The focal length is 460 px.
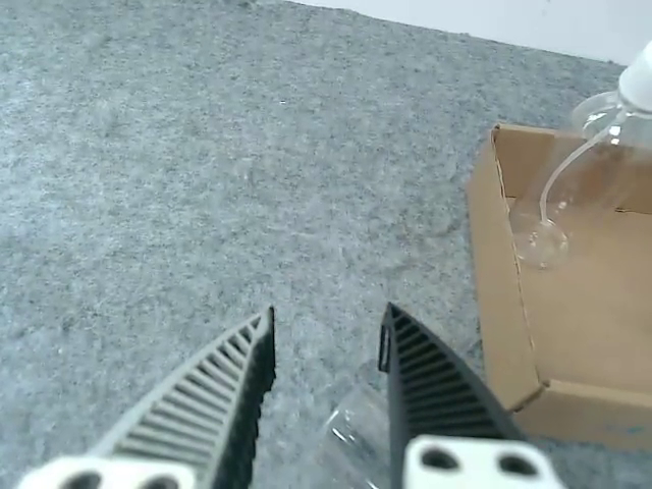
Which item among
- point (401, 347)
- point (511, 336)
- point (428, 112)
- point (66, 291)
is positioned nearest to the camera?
point (401, 347)

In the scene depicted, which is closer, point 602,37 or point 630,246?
point 630,246

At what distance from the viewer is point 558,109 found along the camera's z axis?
1.201 feet

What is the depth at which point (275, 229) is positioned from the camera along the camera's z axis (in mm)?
280

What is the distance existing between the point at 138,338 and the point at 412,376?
0.578 feet

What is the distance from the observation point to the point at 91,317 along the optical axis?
0.790ft

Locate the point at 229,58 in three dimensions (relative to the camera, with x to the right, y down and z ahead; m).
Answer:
(-0.080, -0.160, 0.388)

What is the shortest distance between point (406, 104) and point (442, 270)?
15.7cm

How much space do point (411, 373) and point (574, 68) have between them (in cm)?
40.1

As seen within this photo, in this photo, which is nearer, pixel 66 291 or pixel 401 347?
pixel 401 347

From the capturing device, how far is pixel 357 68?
1.267ft

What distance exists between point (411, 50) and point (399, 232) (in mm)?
208

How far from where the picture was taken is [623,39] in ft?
1.287

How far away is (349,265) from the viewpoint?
26.7 centimetres

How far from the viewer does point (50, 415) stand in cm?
21.1

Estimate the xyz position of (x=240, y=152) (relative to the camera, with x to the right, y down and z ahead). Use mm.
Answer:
(-58, -67, 321)

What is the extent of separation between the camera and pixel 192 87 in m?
0.364

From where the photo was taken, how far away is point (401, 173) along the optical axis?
315 millimetres

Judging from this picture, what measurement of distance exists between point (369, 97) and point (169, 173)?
166mm

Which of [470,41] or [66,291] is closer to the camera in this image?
[66,291]

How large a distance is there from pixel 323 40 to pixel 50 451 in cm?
36.5

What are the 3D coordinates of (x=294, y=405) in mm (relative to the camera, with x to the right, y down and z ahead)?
(-14, 74, 217)

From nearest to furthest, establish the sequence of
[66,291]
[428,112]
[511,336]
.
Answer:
[511,336] < [66,291] < [428,112]
